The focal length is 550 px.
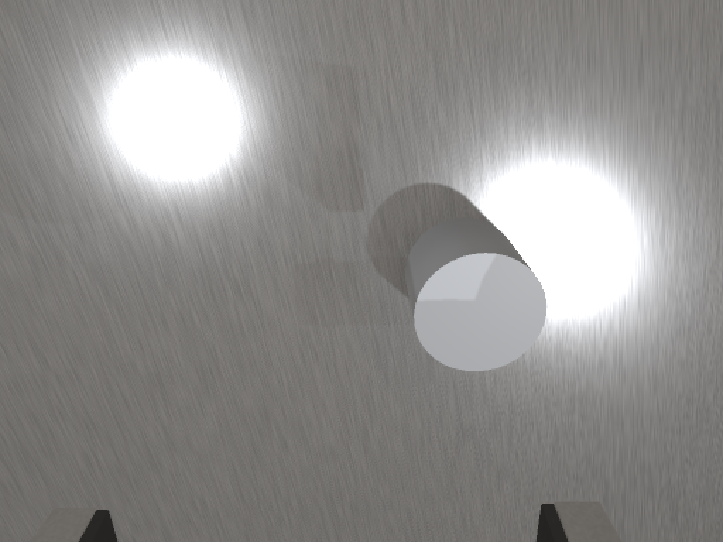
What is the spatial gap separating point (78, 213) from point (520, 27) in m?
0.151

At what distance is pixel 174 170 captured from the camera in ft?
0.582

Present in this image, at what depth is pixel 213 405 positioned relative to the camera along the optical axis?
0.213 metres

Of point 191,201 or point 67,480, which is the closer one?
point 191,201

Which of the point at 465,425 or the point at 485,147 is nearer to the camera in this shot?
the point at 485,147

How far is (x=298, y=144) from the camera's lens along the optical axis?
0.572 ft

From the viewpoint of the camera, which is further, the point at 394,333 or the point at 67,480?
the point at 67,480

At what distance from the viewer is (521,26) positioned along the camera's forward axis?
0.162 metres

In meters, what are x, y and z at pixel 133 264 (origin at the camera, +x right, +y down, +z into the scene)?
(-0.078, -0.002, 0.190)

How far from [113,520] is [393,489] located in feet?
0.393

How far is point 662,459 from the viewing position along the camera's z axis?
8.82 inches

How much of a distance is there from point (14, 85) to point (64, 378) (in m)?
0.105

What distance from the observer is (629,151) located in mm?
176

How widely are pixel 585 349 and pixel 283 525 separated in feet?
0.476

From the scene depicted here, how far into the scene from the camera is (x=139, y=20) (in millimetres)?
160

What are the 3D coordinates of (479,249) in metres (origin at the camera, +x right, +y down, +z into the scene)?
(0.034, -0.006, 0.157)

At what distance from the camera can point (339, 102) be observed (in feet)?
0.556
